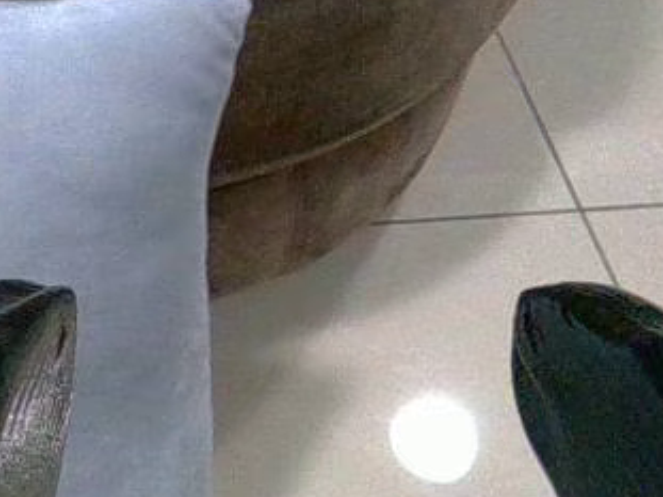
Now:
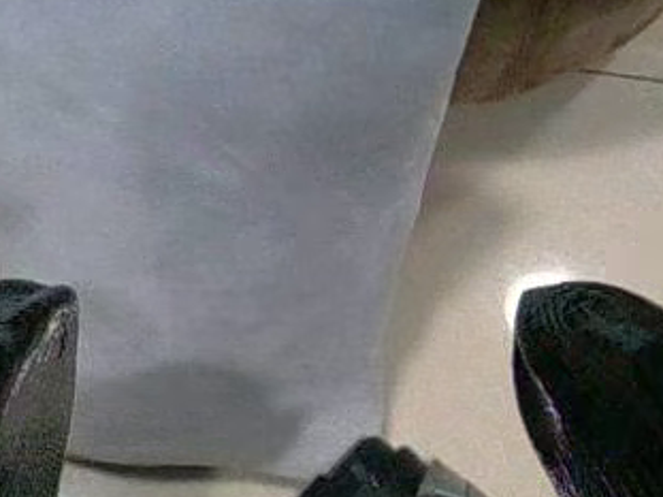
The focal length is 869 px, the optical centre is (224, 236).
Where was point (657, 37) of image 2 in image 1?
[434, 178]
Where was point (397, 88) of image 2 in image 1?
[134, 313]
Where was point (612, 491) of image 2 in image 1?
on the gripper
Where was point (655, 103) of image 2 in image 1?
[448, 241]
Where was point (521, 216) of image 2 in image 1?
[346, 384]
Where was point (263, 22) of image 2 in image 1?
out of view
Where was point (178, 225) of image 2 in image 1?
out of view
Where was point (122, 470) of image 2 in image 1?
out of view
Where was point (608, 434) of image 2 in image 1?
on the gripper
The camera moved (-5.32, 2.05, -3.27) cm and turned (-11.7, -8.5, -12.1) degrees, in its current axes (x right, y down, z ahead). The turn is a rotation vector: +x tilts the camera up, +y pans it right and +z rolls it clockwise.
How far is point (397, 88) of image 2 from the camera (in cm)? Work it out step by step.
Match in image 1: (134, 313)
Lens distortion: small
Without the rotation = (134, 313) rotated by (11.7, 8.5, 12.1) degrees = (267, 129)
Shift in x = 267 - 397 = -130 px
Pixels from centre = 267 - 224 = 43 px
Depth = (focal length * move right - pixels from centre * move ahead) / shift = (869 * (-5.32) - 43 * (-3.27)) / (-130) = (-4623.08 - (-140.61)) / (-130) = -4482.47 / (-130) = 34.5 cm
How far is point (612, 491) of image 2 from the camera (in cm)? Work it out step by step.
Match in image 1: it moves with the camera, so can't triangulate
Depth by eye ≈ 8.1 cm
